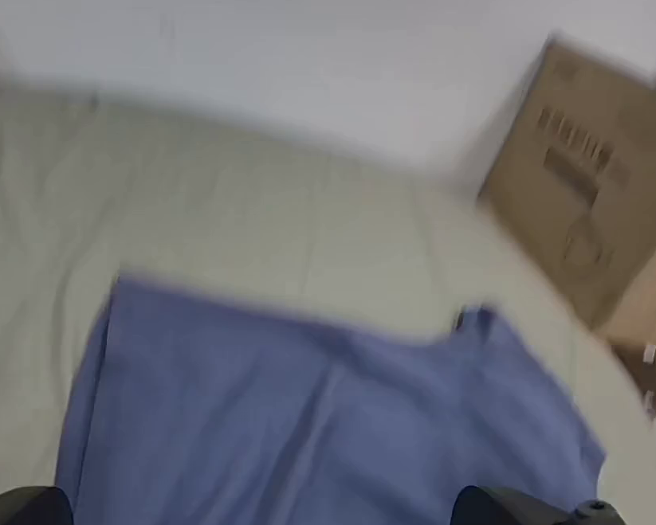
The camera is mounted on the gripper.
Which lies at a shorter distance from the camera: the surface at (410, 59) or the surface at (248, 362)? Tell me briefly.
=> That would be the surface at (248, 362).
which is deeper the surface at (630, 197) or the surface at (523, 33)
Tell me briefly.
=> It would be the surface at (523, 33).
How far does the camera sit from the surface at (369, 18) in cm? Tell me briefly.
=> About 97.7cm from the camera.
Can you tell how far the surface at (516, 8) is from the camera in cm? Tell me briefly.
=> Depth: 100.7cm.
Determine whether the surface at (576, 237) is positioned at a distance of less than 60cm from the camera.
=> No.
